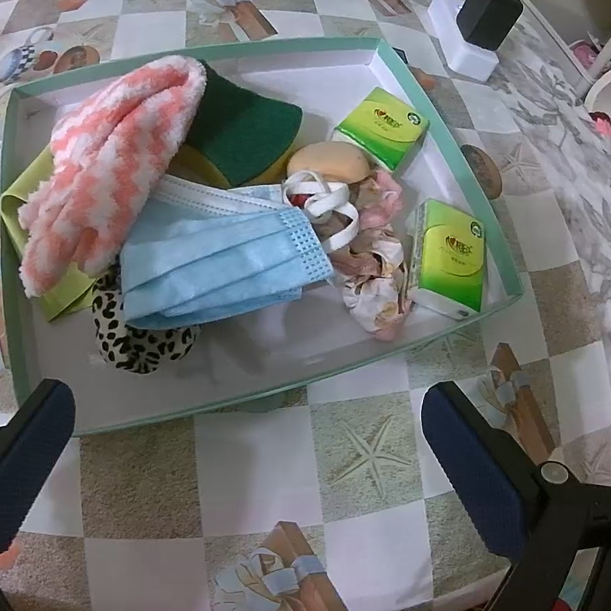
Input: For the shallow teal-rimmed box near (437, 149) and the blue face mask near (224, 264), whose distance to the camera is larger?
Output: the shallow teal-rimmed box
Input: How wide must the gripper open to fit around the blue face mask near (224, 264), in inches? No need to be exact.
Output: 3 in
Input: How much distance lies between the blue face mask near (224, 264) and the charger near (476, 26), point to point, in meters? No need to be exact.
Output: 0.34 m
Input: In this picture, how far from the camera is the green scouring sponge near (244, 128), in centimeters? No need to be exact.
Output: 24 cm
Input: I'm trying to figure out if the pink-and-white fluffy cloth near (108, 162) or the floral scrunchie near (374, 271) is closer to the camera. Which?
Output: the pink-and-white fluffy cloth
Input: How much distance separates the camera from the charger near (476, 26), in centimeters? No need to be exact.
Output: 30 cm
